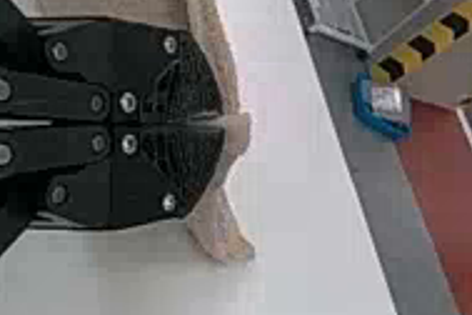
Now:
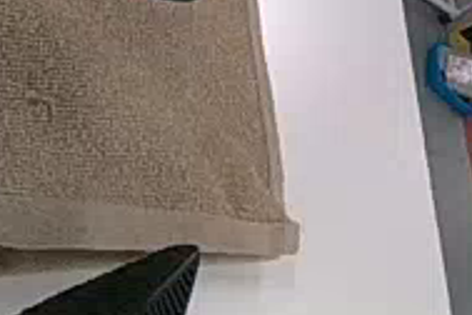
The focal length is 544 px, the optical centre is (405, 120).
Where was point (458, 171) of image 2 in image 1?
[398, 189]
